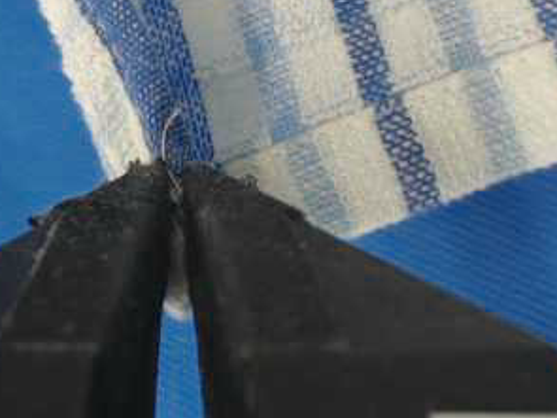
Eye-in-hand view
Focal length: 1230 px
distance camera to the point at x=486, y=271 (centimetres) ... 19.1
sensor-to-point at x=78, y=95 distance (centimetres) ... 19.3
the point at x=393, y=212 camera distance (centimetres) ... 18.9
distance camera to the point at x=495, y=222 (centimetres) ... 19.1
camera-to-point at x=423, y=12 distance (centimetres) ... 18.6
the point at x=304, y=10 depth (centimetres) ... 18.6
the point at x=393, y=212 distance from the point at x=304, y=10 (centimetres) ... 3.4
